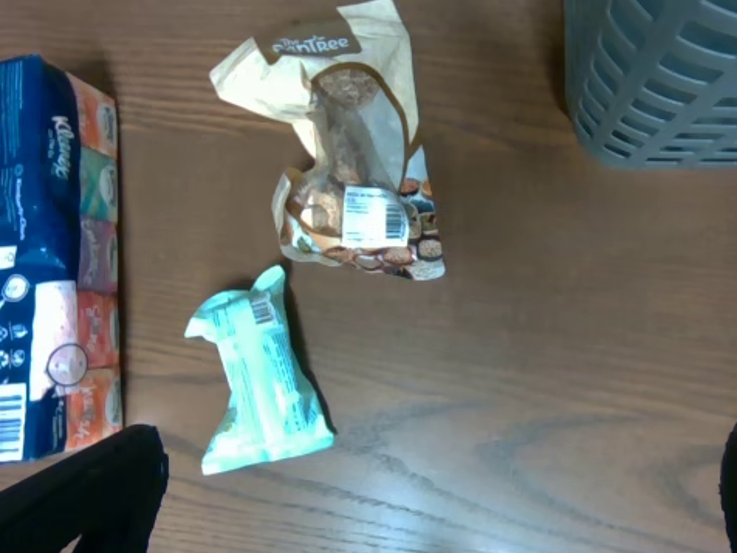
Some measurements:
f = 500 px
The z-distance from the camera to pixel [147, 439] is 0.09m.
The scene depth at pixel [517, 195] is 0.36m.
The nearer to the camera, of pixel [191, 160] and pixel [646, 67], is pixel [646, 67].
Pixel [474, 107] is at a depth of 0.37m.
